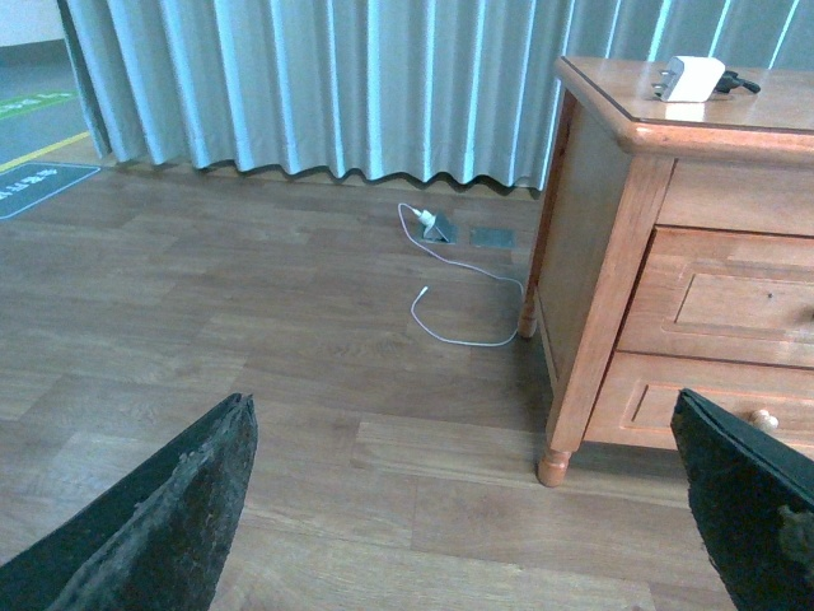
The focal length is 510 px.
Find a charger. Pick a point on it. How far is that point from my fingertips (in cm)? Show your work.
Where the fingertips would meet: pixel (451, 419), depth: about 10.2 cm
Charger: pixel (689, 80), depth: about 47.3 cm
Forward = object depth - fingertip depth = 47.3 - 10.2 = 37.1 cm
Right of the fingertips: about 25.8 cm
Down from the fingertips: about -23.9 cm
Distance = sqrt(forward^2 + right^2 + down^2) = sqrt(37.1^2 + 25.8^2 + (-23.9)^2) = 51.1 cm
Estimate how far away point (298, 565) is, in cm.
62.5
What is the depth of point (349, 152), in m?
1.70
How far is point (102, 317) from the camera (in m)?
1.04
